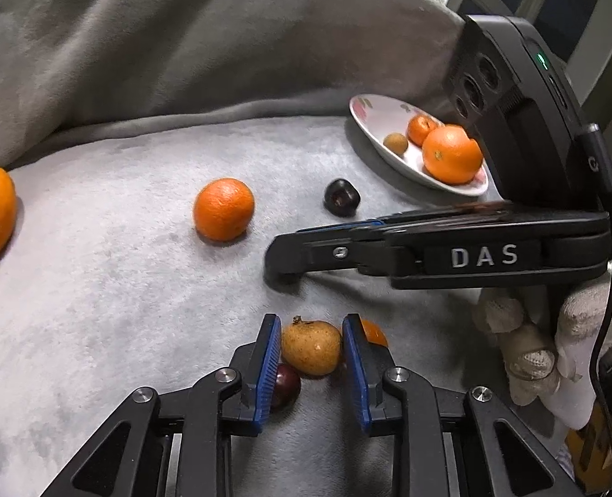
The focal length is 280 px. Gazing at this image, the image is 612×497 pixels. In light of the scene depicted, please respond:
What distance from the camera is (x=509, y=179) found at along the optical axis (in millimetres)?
107

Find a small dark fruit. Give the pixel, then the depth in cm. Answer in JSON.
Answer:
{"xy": [286, 389], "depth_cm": 11.0}

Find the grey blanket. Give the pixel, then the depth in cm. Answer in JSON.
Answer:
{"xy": [113, 312], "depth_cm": 11.8}

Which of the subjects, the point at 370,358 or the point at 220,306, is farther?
the point at 220,306

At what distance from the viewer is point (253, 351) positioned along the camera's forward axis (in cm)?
9.2

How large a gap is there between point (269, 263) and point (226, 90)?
19.2 centimetres

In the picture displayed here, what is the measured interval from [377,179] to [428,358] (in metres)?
0.163

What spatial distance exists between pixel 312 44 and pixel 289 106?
7.7 centimetres

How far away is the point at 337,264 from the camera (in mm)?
118

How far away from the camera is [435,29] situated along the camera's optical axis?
0.244 m

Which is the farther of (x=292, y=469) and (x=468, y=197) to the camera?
(x=468, y=197)

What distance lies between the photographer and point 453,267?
75mm

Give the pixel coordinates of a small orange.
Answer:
(373, 335)

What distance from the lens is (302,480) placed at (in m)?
0.093

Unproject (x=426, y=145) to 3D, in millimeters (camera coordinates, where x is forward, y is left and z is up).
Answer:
(251, -121, 105)

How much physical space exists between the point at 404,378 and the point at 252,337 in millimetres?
83

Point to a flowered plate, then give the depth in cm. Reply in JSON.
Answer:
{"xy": [372, 117], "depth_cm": 29.3}

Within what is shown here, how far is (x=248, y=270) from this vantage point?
0.513ft

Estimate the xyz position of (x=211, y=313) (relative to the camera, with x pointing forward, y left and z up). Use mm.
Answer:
(136, 49, -33)

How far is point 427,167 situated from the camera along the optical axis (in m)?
0.259

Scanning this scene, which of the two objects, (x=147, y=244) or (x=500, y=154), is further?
(x=147, y=244)
